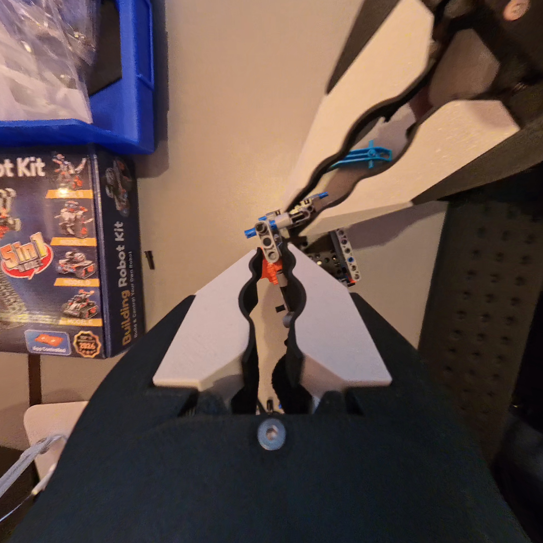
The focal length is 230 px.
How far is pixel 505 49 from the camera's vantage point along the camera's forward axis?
0.08 meters

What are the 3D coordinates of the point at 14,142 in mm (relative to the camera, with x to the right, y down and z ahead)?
(-250, -126, 231)

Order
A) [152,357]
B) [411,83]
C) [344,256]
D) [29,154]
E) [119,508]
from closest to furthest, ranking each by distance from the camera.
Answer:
1. [119,508]
2. [152,357]
3. [411,83]
4. [344,256]
5. [29,154]

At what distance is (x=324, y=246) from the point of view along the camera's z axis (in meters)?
0.22

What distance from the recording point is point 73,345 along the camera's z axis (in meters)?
0.26

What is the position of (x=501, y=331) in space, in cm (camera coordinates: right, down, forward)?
(24.3, 6.3, 24.3)

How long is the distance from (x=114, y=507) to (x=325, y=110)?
0.484 feet

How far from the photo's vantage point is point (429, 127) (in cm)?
9.6

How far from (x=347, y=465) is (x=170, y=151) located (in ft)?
1.06

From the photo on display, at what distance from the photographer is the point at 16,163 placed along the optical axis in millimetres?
239

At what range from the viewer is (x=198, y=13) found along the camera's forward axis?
0.837 feet

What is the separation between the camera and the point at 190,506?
0.04 meters

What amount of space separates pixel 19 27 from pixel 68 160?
11.4cm

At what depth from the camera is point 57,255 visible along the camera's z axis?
24.5 cm

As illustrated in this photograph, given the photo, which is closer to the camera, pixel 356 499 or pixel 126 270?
pixel 356 499

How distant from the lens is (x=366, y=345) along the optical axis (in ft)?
0.24

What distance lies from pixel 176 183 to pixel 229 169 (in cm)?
6.7

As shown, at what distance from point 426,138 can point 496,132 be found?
0.074 feet

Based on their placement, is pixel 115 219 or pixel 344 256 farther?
pixel 115 219

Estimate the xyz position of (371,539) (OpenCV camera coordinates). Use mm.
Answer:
(16, 42, 37)

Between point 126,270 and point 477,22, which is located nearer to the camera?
point 477,22

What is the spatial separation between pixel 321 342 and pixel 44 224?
0.31 metres

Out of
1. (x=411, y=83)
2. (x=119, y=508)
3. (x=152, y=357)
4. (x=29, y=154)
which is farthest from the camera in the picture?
(x=29, y=154)
